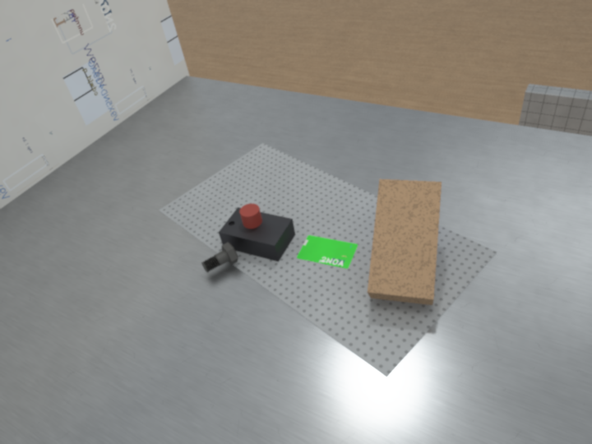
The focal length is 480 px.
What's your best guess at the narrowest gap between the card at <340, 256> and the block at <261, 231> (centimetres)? 2.2 centimeters
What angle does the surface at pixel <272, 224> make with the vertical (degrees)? 90°
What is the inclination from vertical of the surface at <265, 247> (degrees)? 1°
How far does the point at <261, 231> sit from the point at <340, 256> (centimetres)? 13.1 centimeters
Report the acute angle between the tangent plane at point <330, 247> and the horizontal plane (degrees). 0°
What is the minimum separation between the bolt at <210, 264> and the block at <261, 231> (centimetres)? 0.6 centimeters
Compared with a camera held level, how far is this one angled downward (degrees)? 42°
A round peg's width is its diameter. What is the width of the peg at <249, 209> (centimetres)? 3.2 centimeters
